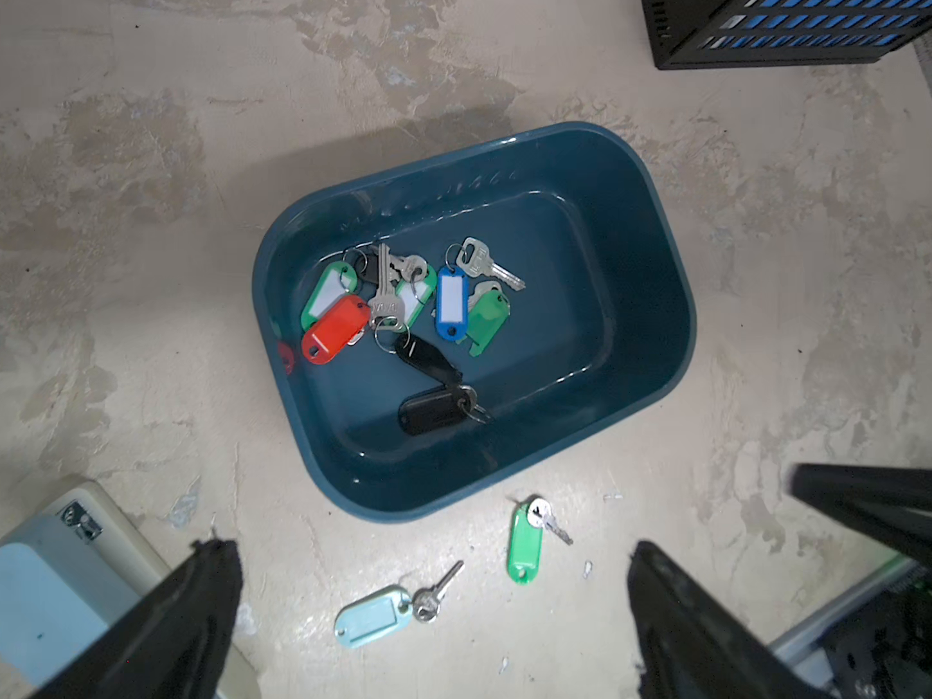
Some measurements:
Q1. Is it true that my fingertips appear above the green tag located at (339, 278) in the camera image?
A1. Nope

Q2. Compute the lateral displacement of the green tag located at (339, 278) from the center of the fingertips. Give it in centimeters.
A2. Left 6.0 cm

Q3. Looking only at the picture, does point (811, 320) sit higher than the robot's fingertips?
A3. Yep

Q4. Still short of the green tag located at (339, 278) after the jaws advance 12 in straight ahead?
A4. Nope

